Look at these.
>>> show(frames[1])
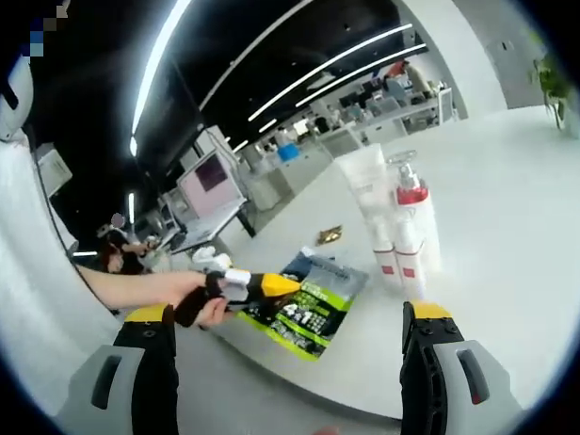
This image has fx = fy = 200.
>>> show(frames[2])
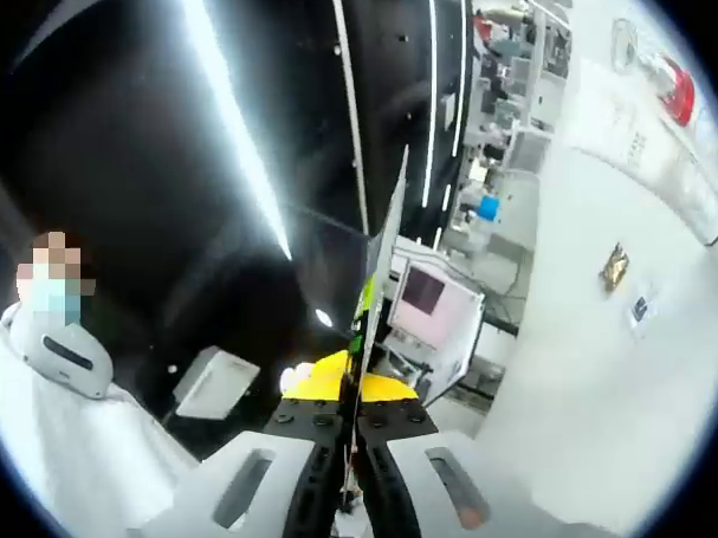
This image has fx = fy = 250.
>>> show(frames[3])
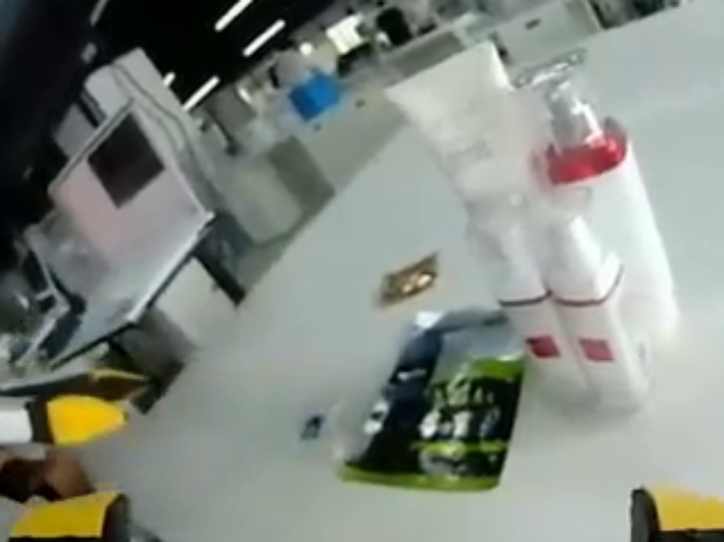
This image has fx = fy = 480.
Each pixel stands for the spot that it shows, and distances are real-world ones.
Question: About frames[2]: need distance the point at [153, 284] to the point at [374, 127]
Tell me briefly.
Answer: About 335.5 centimetres.

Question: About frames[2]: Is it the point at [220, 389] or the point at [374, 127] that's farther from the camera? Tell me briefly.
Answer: The point at [374, 127] is further.

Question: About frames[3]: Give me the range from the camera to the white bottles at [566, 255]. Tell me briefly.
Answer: Somewhere near 18.3 centimetres.

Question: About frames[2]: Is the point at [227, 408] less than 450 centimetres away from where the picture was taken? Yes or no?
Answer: yes

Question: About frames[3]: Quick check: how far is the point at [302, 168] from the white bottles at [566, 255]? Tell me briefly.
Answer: 357.4 centimetres or so.

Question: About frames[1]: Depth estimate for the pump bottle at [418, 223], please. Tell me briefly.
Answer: 18.5 centimetres from the camera.

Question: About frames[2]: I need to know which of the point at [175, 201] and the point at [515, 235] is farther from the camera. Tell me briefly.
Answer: the point at [515, 235]

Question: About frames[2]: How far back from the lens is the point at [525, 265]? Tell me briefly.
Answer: Estimated at 296.8 centimetres.

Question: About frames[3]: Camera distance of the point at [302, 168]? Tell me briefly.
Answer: 362.9 centimetres or so.

